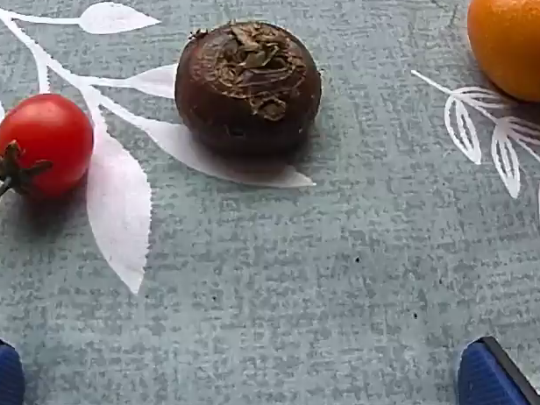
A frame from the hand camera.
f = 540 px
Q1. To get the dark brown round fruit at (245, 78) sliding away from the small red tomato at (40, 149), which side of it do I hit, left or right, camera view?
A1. Left.

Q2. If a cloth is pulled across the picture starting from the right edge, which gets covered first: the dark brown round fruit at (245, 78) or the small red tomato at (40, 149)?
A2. The dark brown round fruit.

